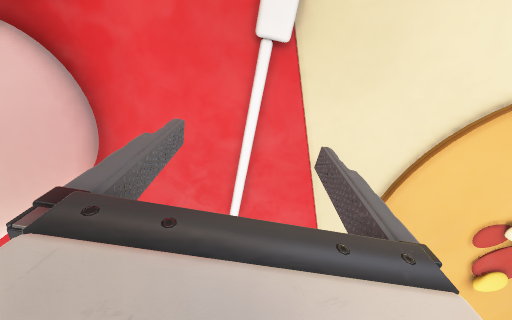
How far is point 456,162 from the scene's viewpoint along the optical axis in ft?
0.989

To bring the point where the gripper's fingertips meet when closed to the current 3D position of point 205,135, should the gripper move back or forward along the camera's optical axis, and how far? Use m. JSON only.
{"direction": "forward", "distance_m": 0.091}

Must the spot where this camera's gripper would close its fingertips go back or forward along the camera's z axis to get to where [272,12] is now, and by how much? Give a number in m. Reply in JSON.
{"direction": "forward", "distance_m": 0.020}

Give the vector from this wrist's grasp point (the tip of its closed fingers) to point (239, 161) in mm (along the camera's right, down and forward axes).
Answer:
(-20, 16, 100)

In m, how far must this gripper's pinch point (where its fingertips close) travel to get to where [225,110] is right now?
0.098

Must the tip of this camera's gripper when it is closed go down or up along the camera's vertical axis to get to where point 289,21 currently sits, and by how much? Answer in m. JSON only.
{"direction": "up", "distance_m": 0.133}

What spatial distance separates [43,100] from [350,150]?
1.201ft

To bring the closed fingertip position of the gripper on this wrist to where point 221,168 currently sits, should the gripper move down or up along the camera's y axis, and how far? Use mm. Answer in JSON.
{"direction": "down", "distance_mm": 27}

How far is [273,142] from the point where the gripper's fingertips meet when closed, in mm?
99

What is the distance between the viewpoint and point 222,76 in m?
0.266

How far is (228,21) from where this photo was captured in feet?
0.793

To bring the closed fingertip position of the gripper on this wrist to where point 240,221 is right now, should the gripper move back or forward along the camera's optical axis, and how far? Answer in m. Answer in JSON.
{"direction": "back", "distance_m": 0.131}

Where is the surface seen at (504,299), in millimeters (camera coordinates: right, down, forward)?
(482, 271, 424)

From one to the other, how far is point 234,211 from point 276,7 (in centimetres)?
27.1

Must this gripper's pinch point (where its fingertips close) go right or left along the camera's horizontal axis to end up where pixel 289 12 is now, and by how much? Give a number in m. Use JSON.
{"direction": "right", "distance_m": 0.038}

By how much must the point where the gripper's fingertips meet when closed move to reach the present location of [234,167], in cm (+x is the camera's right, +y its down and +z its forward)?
(-2.8, 2.5, 11.2)

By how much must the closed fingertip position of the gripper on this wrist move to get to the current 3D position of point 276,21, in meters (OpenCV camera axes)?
(0.025, -0.133, 0.024)

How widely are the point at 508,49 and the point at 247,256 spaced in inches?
15.22

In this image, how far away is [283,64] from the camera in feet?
0.854

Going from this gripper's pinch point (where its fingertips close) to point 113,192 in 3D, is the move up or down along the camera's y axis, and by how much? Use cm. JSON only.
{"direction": "down", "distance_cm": 2.9}
